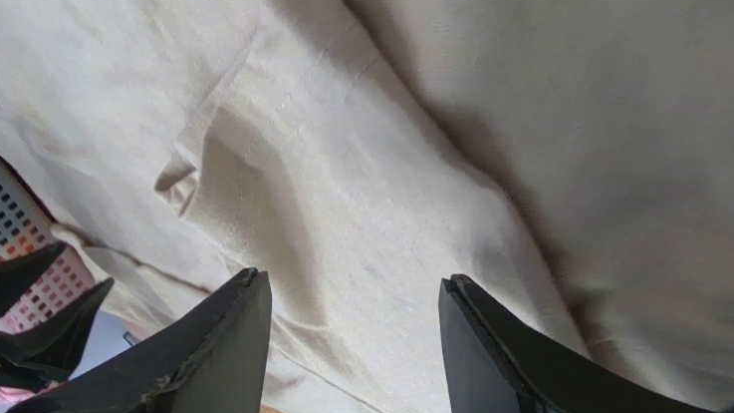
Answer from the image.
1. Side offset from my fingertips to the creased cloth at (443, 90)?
Right 1.8 cm
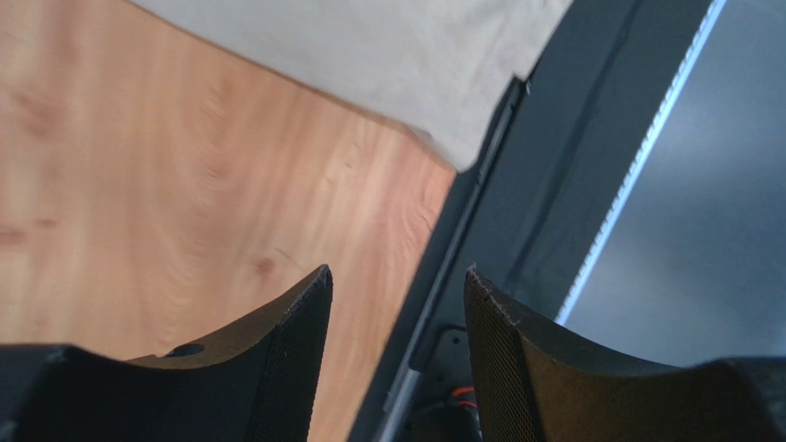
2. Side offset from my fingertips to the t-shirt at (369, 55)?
Left 2.1 cm
